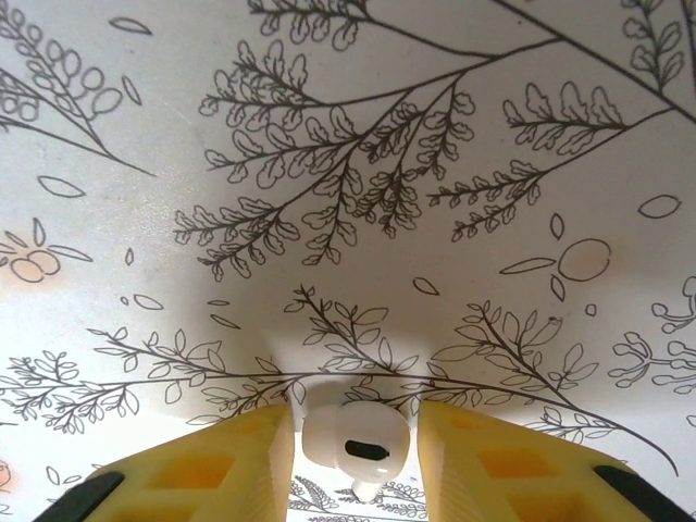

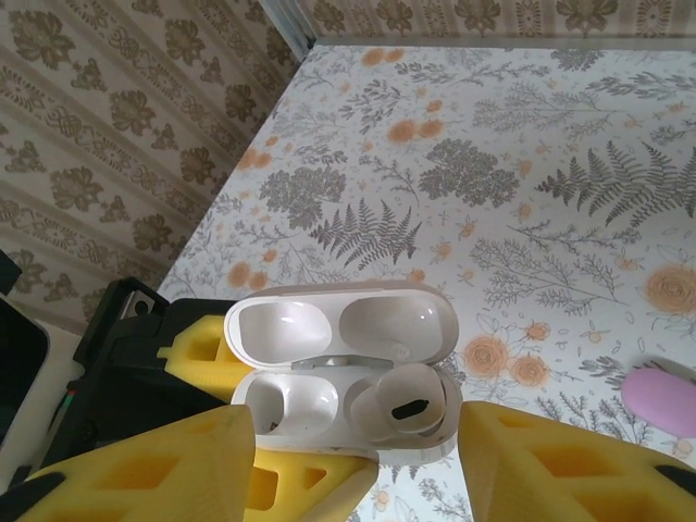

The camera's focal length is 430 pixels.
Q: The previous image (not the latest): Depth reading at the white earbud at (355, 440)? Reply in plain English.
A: The camera is 8.6 centimeters from the white earbud at (355, 440).
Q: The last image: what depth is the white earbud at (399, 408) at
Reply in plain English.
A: I'd estimate 9.8 centimeters.
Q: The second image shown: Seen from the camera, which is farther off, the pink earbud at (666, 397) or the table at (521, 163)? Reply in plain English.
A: The table, it's more distant.
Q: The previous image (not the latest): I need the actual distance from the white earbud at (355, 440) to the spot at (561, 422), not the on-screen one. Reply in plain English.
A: About 4.9 centimeters.
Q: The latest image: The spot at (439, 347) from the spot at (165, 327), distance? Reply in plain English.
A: About 8.8 centimeters, straight-line.
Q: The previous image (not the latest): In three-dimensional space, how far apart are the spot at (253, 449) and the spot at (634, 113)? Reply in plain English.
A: About 7.8 centimeters apart.
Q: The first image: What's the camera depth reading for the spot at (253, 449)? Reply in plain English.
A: Close to 7.0 centimeters.
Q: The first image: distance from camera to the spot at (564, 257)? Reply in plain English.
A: 7.3 centimeters.
